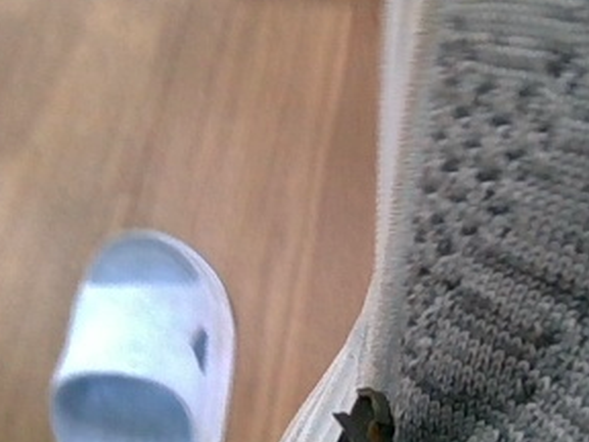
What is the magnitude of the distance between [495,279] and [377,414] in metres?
0.019

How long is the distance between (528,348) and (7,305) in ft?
1.790

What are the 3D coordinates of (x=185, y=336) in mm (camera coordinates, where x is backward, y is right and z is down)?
(-515, -68, 73)

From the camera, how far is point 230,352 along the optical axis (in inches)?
20.21

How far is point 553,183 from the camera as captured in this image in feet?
0.244

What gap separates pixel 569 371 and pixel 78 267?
537 millimetres

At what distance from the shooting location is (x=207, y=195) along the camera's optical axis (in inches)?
23.19

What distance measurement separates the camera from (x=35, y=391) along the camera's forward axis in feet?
1.740

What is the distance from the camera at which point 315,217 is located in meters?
0.564

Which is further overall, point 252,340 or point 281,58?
point 281,58

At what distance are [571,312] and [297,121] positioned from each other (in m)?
0.550

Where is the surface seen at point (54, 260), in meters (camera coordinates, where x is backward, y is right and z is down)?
(-0.584, -0.170, 0.029)

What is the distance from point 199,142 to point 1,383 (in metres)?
0.220

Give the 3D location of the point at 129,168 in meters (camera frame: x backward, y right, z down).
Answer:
(-0.616, -0.122, -0.039)

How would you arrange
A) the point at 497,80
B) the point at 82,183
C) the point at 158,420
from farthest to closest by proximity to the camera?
the point at 82,183 → the point at 158,420 → the point at 497,80

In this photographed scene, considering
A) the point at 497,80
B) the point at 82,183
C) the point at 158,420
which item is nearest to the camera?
the point at 497,80

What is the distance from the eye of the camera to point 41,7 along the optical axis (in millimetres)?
730

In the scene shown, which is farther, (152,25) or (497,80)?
(152,25)

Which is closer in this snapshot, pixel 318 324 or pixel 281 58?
pixel 318 324

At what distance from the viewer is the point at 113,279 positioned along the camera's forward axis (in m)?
0.549

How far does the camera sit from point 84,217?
59.9 cm

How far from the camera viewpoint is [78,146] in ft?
2.086

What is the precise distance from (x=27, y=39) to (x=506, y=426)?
706 mm
